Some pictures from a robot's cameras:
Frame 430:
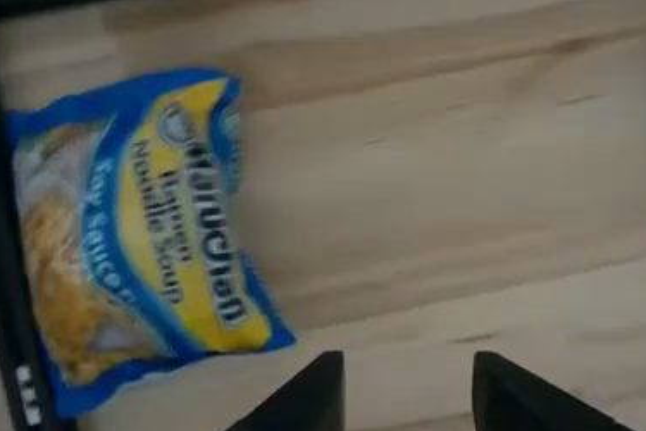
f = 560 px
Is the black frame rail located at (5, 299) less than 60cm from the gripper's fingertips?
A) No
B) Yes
B
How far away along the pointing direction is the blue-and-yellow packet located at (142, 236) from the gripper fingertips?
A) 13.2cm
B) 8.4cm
A
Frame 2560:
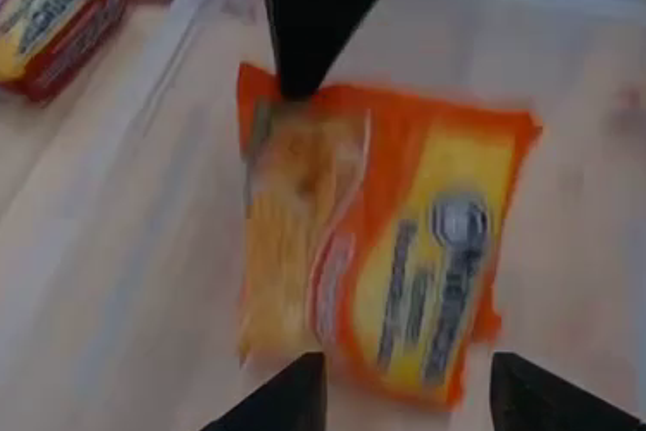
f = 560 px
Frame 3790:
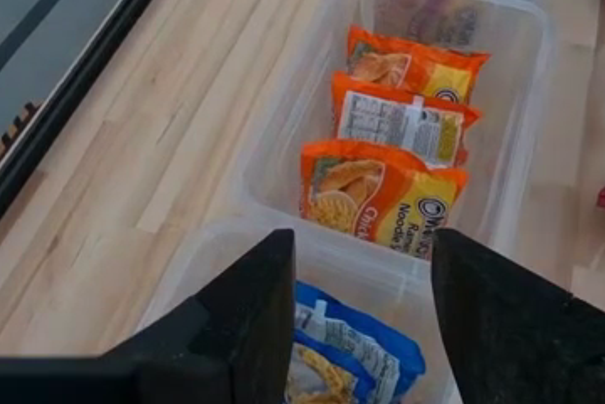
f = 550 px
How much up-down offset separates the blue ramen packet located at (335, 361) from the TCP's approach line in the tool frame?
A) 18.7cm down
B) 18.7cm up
A
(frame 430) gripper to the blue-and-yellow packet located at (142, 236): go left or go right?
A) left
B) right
A
